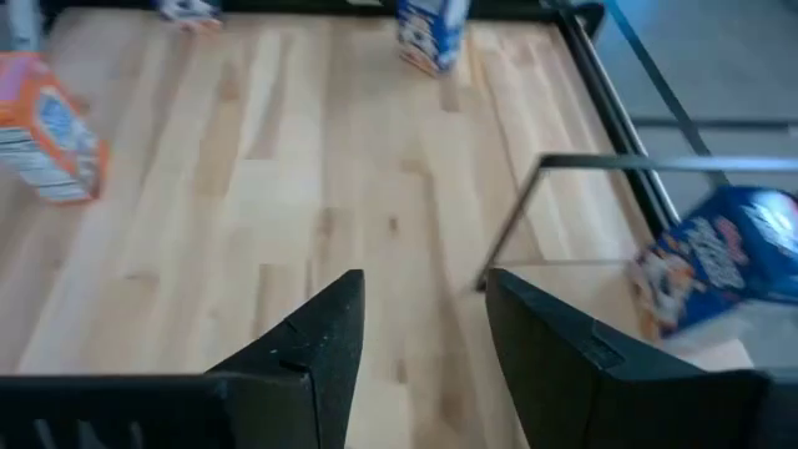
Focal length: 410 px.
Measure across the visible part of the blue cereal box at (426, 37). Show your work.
Physical span ≈ 8.2 cm
Opposite edges: (398, 37), (460, 37)
Span in pixels = 460 - 398 = 62 px
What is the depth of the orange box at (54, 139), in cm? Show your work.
Physical span ≈ 11.6 cm
Opposite edges: (54, 75), (54, 201)
Span in pixels = 201 - 75 = 126 px
Depth = focal length × physical span / span in pixels = 410 × 11.6 / 126 = 37.7 cm
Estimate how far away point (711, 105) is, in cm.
194.2
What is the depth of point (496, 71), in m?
0.565
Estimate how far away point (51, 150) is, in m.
0.348
